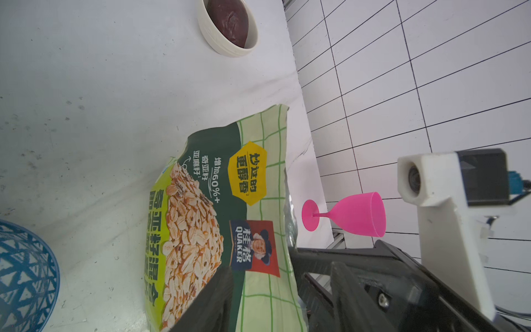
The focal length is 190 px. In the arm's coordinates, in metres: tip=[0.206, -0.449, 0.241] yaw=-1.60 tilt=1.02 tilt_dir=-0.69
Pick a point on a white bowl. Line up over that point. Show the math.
White bowl: at (222, 45)
Going straight down, the gripper lands at: (191, 250)
Offset right in the picture ≈ 0.043 m
Offset up in the picture ≈ 0.291 m
Picture right, in the arm's axes = (cos(yaw), sin(yaw)) = (cos(-1.60), sin(-1.60)) = (-0.029, -1.000)
Picture up, in the arm's axes = (-sin(yaw), cos(yaw)) = (1.000, -0.029)
Move = offset right × picture right + offset up × picture up = 0.043 × (-0.029, -1.000) + 0.291 × (1.000, -0.029) = (0.290, -0.051) m
Target = tip + move = (0.206, -0.449) + (0.290, -0.051) = (0.496, -0.500) m
Distance to move = √(0.290² + (-0.051)²) = 0.294 m
Lined up before the move (within 0.02 m)? 0.294 ≥ 0.02, so no
